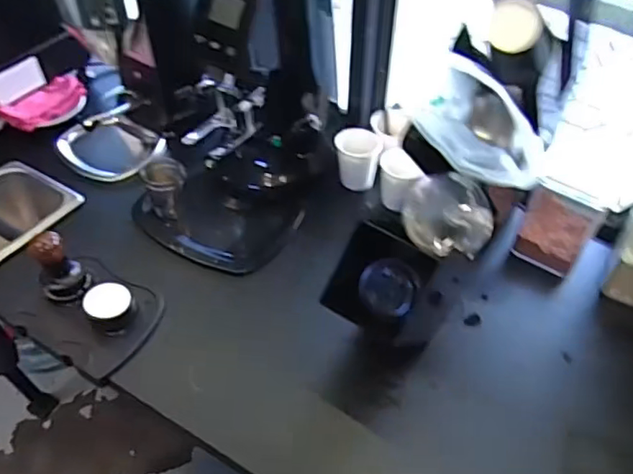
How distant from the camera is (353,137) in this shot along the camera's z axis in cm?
95.2

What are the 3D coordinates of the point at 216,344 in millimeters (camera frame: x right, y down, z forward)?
(-135, 151, 772)

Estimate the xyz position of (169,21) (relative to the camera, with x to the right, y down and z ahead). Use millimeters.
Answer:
(-223, -326, 956)

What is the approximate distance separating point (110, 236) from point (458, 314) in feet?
1.806

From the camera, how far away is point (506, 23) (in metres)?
0.585

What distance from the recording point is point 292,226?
0.923 metres

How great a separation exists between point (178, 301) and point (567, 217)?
1.918 feet

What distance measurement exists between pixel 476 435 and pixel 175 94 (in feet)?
2.431

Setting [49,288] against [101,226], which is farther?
[101,226]

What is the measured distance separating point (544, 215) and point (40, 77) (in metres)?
0.921

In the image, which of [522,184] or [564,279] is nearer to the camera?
[522,184]

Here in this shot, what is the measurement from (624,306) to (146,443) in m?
1.344

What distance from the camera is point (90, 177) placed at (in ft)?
3.299

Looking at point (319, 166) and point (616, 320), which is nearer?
point (616, 320)

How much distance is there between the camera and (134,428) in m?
1.636

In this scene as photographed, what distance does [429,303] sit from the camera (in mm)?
802

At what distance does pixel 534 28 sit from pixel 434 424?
1.505ft

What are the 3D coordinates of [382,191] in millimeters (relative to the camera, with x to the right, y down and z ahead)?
(110, -69, 921)

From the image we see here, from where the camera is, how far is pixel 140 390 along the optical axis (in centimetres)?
72.6

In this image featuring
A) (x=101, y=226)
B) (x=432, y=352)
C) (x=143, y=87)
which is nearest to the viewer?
(x=432, y=352)

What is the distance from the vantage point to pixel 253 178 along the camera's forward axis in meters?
0.965

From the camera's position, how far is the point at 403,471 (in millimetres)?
648

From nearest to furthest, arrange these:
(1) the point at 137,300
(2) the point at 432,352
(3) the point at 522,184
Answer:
(3) the point at 522,184
(2) the point at 432,352
(1) the point at 137,300
